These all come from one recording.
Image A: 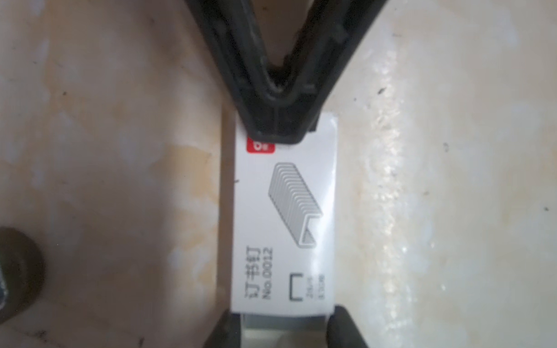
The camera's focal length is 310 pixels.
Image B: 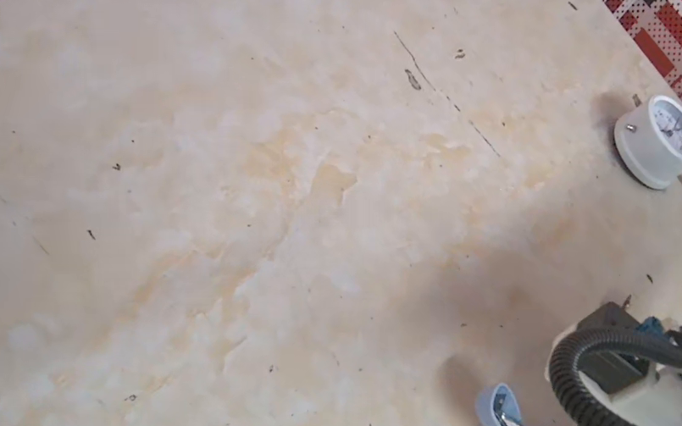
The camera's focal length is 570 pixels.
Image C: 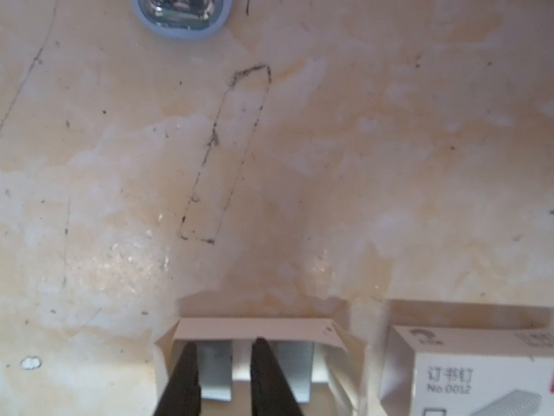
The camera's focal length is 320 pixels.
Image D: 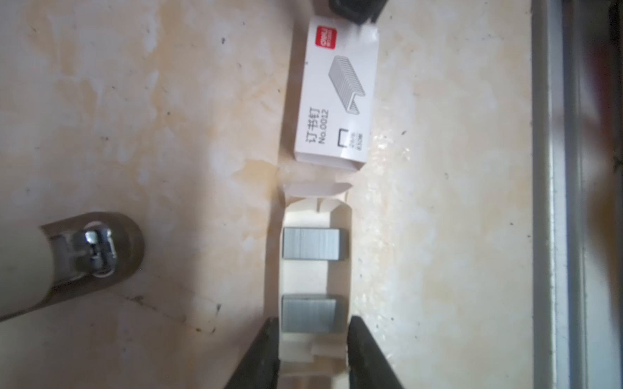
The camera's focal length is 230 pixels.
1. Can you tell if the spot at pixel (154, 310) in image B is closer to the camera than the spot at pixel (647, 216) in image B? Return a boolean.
True
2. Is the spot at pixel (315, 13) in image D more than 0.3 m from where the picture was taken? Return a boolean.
False
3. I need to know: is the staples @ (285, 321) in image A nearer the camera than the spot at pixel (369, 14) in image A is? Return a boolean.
False
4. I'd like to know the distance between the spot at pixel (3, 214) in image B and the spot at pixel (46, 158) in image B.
0.043 m
